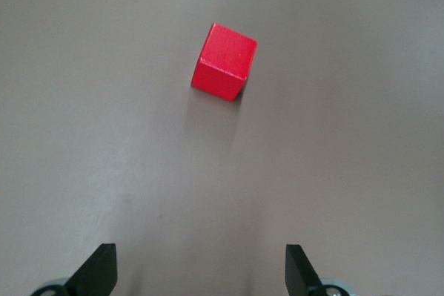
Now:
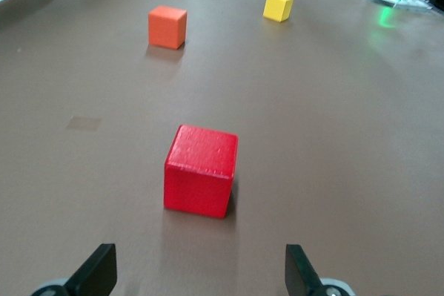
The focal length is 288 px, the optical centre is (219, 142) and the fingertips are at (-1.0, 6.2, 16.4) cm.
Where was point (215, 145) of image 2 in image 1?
[237, 49]
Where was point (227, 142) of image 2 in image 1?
[247, 48]
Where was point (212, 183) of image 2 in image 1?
[229, 80]
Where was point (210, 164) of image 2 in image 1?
[231, 65]
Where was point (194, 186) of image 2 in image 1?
[216, 78]
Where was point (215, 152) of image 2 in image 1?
[236, 55]
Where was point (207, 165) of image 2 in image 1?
[228, 66]
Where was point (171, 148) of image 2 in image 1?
[204, 44]
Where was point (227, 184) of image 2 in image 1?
[241, 83]
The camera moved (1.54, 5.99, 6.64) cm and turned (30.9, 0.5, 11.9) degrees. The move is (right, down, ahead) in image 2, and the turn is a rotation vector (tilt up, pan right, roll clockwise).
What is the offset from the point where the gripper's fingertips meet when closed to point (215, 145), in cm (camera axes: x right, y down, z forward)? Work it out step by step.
Same point in image 1: (237, 49)
Lens distortion: small
Without the rotation = (237, 49) rotated by (-30.9, -0.5, -11.9) degrees = (231, 206)
Disparity in y = 206 - 145 = 61 px
Pixels from centre = 206 - 142 = 64 px
Depth = (focal length · move down - pixels from centre · move ahead) / disparity = (288 · 5.99 - 64 · 6.64) / 61 = (1725.12 - 424.96) / 61 = 1300.16 / 61 = 21.3 cm
Right of the camera = (x - centre x) · depth / focal length = (215 - 219) · 21.3 / 288 = -0.3 cm
Down from the camera = (y - centre y) · depth / focal length = (145 - 142) · 21.3 / 288 = 0.2 cm
From the fingertips = (right, down, depth) - fingertips = (-0.3, 0.2, 21.3) - (-1.0, 6.2, 16.4) = (0.7, -6.0, 4.9) cm
Is that point where the fingertips would close? no
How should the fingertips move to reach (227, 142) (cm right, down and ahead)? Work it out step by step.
Same point in image 1: (247, 48)
Lens distortion: small
Without the rotation = (247, 48) rotated by (-30.9, -0.5, -11.9) degrees = (240, 203)
Disparity in y = 203 - 142 = 61 px
Pixels from centre = 203 - 142 = 61 px
Depth = (focal length · move down - pixels from centre · move ahead) / disparity = (288 · 5.99 - 61 · 6.64) / 61 = (1725.12 - 405.04) / 61 = 1320.08 / 61 = 21.6 cm
Right of the camera = (x - centre x) · depth / focal length = (227 - 219) · 21.6 / 288 = 0.6 cm
Down from the camera = (y - centre y) · depth / focal length = (142 - 142) · 21.6 / 288 = 0.0 cm
From the fingertips = (right, down, depth) - fingertips = (0.6, 0.0, 21.6) - (-1.0, 6.2, 16.4) = (1.6, -6.2, 5.2) cm
Is that point where the fingertips would close? no
